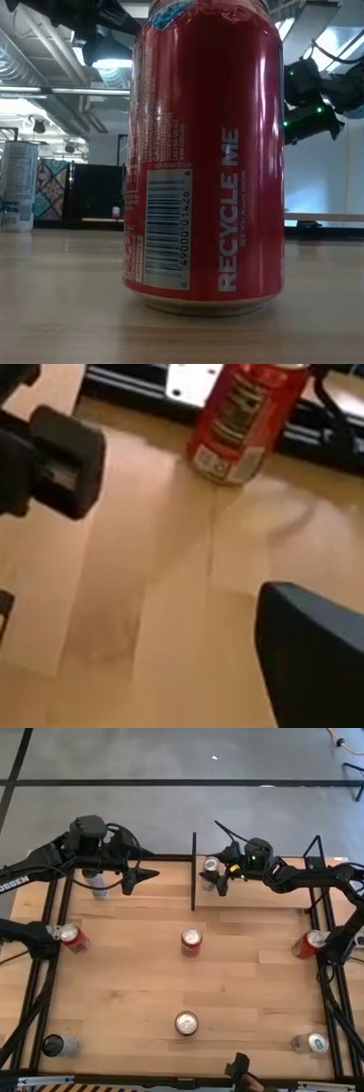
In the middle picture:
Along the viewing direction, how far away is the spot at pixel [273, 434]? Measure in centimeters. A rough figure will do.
Approx. 63 cm
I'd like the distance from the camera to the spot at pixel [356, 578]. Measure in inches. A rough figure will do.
Approx. 25 in
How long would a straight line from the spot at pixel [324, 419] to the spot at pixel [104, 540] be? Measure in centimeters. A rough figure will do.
Approx. 29 cm
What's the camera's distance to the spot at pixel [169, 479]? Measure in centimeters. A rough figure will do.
Approx. 64 cm
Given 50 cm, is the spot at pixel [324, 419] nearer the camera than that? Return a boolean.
False
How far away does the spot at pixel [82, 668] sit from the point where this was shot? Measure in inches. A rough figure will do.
Approx. 19 in
